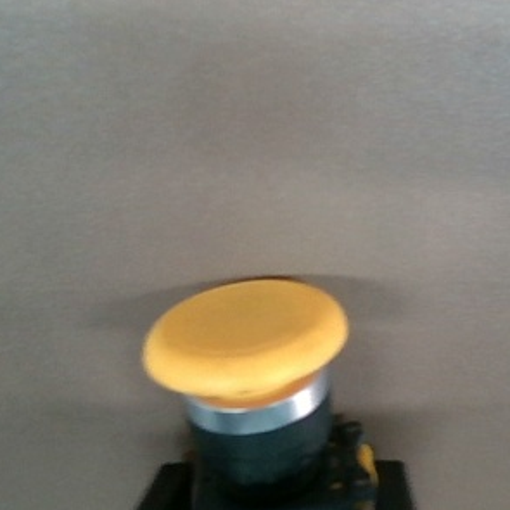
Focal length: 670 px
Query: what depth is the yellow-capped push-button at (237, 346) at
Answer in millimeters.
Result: 126 millimeters
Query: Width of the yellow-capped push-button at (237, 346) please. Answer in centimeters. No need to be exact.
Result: 4 centimeters
